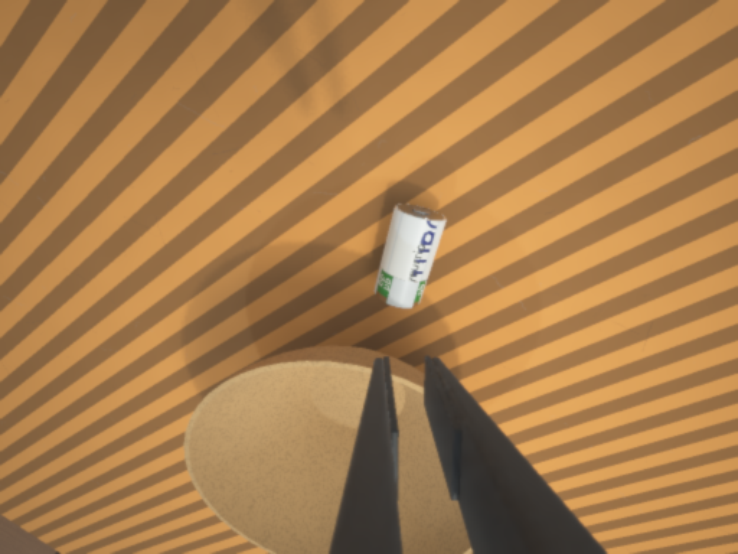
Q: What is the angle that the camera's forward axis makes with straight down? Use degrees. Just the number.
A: 25
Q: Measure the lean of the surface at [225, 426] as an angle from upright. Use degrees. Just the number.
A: 31
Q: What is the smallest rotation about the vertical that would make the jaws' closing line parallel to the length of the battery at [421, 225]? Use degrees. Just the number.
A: 77
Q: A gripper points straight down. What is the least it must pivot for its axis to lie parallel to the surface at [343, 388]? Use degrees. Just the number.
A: 90
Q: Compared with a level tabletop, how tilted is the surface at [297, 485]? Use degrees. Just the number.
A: 54
